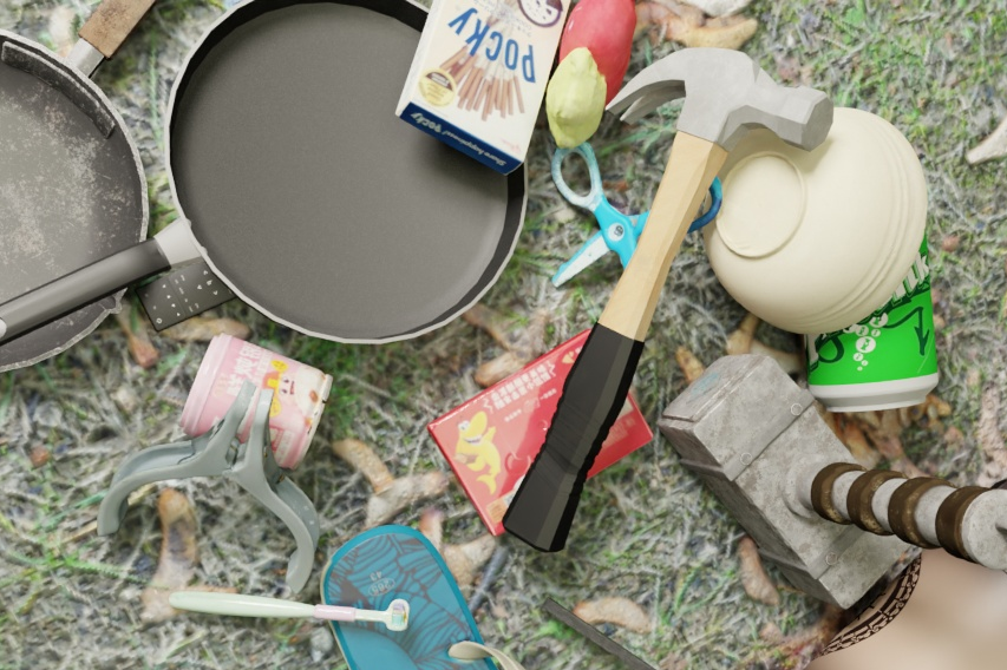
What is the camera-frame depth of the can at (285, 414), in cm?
67.4
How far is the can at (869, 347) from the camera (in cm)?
75.9
